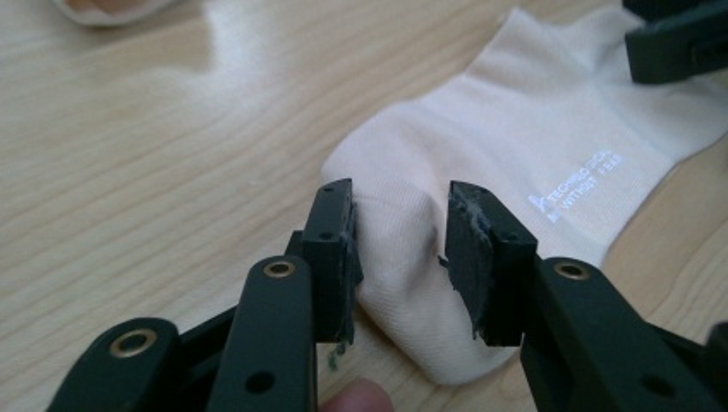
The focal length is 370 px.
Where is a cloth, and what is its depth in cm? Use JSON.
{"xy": [539, 127], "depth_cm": 13.6}
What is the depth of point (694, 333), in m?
0.107
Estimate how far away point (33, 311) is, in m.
0.101
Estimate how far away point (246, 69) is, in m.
0.153
